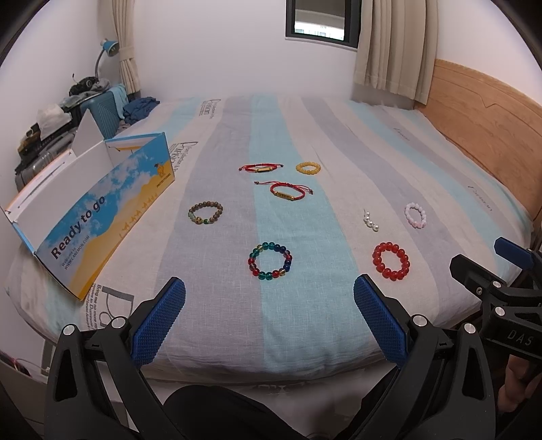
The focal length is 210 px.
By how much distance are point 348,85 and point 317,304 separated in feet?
4.711

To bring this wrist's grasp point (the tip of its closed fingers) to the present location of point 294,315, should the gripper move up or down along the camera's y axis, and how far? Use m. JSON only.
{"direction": "down", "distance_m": 0.082}

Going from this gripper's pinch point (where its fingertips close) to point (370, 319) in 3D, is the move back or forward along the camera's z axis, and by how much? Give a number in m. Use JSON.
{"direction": "back", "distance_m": 0.046}

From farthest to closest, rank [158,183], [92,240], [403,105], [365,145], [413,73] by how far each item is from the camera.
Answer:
[403,105]
[413,73]
[365,145]
[158,183]
[92,240]

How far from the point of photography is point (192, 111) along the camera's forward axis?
0.942m

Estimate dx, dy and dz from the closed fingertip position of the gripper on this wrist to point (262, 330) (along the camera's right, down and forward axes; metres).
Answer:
(-0.009, 0.096, 0.096)

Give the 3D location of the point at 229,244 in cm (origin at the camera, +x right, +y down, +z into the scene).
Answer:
(-6.2, 3.5, 31.7)

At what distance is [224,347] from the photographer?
213 millimetres

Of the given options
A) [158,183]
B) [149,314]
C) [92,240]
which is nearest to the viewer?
[149,314]

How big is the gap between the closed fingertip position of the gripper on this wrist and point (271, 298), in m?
0.142

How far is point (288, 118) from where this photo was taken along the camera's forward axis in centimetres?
86.6

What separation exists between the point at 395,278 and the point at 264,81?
1.290 m

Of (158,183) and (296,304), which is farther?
(158,183)

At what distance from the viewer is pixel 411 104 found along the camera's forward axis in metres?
1.178

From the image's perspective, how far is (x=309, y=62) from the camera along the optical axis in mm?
1012

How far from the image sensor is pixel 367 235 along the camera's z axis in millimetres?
343

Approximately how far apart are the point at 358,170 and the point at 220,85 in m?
1.067

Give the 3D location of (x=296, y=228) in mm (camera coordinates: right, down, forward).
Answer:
(44, 10, 348)

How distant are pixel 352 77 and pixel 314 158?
3.432ft

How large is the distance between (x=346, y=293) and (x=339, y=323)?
0.044 metres

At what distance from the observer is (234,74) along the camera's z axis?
1.037 meters

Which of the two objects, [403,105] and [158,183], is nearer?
[158,183]

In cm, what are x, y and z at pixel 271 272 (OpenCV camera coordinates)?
(0.2, 6.9, 28.4)

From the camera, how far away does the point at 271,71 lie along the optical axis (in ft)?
3.436

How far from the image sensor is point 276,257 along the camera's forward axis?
30.4cm

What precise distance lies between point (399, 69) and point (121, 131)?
1802 mm
